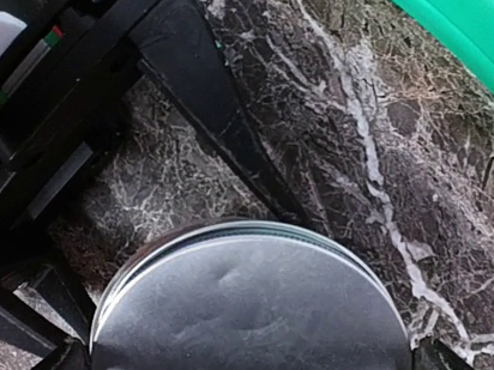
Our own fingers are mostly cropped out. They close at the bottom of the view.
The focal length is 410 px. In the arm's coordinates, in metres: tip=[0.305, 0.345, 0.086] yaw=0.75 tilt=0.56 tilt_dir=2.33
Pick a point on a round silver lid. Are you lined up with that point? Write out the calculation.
Round silver lid: pixel (251, 333)
Where the gripper would land: (250, 366)
Gap right in the image: about 0.000 m
Gap up in the image: about 0.011 m
Image right, in the arm's axes = (cos(yaw), sin(yaw)) = (cos(0.75), sin(0.75)) = (0.732, 0.682)
Image up, in the arm's axes = (-sin(yaw), cos(yaw)) = (-0.682, 0.732)
Move = gap right * image right + gap up * image up = 0.000 * (0.732, 0.682) + 0.011 * (-0.682, 0.732) = (-0.008, 0.008) m
New position = tip + move = (0.305, 0.345) + (-0.008, 0.008) = (0.297, 0.353) m
Length of the move = sqrt((-0.008)^2 + 0.008^2) = 0.011 m
Lined up (within 0.02 m)? 0.011 < 0.02, so yes
